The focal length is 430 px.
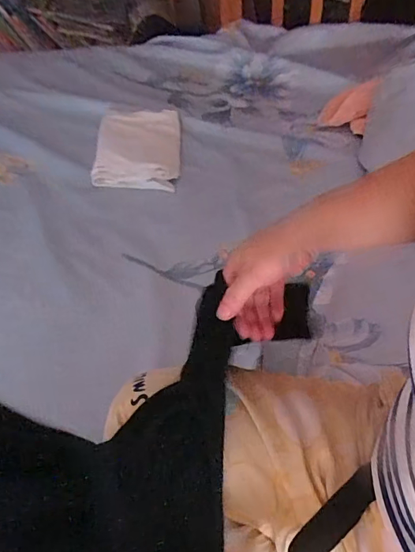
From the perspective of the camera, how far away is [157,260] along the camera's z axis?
2.531ft

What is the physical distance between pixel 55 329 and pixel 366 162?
62.8cm

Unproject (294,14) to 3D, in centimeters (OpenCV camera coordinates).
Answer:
(27.6, -72.2, 138.6)

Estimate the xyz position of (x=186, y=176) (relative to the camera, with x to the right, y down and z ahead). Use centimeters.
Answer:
(-2.6, -17.0, 89.1)

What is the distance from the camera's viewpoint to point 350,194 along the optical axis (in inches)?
16.22

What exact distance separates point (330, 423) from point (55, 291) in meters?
0.527

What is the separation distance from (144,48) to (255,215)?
23.09 inches

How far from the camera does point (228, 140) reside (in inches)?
38.05

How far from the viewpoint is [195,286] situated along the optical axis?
722 millimetres

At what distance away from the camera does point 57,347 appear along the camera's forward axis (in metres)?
0.685

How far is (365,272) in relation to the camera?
0.672 metres

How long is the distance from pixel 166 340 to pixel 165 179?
0.342m

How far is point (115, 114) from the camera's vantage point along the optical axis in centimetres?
97.9

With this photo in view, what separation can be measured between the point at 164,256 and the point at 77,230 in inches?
7.06

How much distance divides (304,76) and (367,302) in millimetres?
655

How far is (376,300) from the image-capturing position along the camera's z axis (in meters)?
0.662

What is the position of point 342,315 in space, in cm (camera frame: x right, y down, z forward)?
(21.9, 7.2, 65.3)

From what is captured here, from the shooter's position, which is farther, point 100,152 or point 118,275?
point 100,152

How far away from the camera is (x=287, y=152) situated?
0.922 metres
